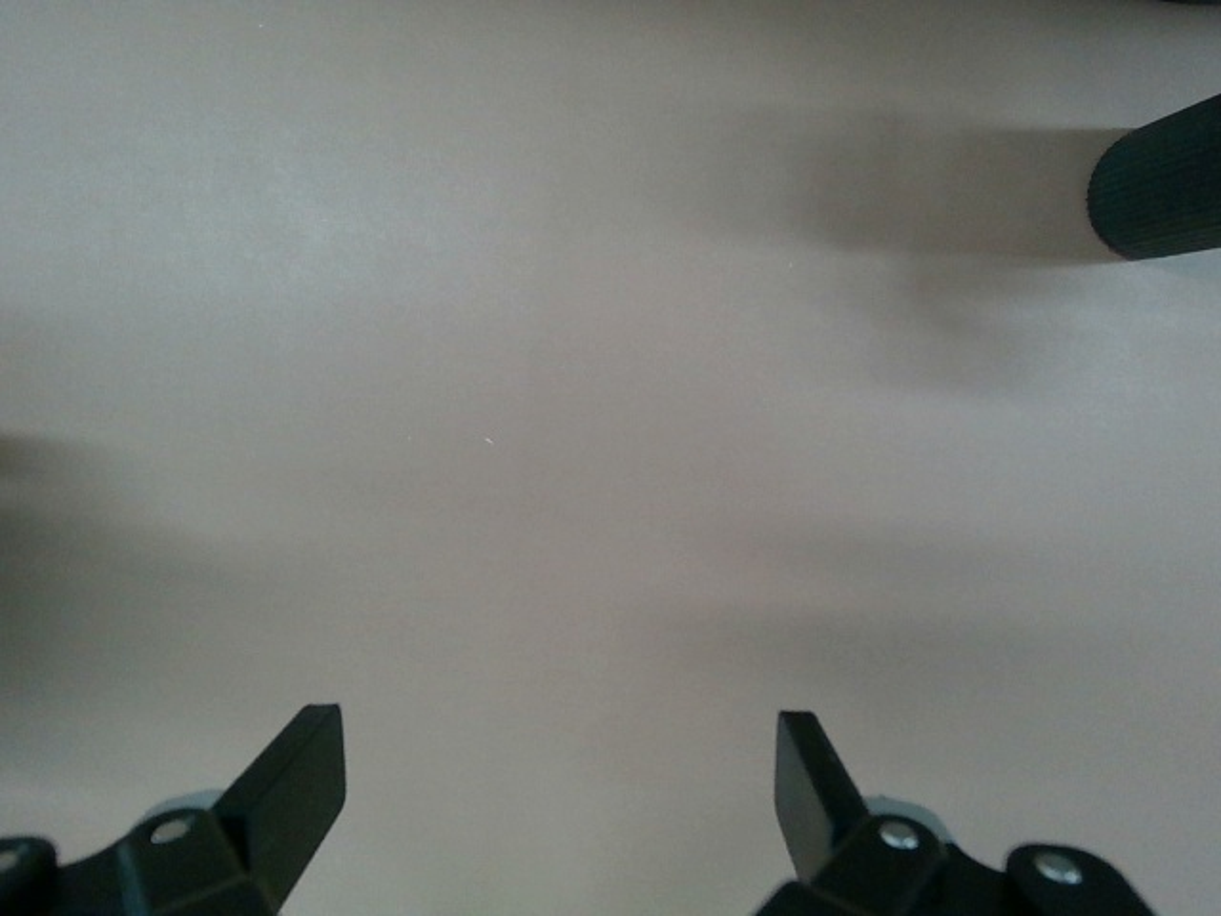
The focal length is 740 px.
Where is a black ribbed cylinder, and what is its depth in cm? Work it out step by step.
Position in the image: (1155, 186)
Edges: (1154, 123), (1154, 256)
Size in pixels = 256 - 123 = 133 px
True size ~ 8.6 cm
Depth = focal length * true size / size in pixels = 740 * 8.6 / 133 = 47.8 cm
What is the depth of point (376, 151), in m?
0.527
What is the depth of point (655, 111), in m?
0.525
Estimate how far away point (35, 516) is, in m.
0.566
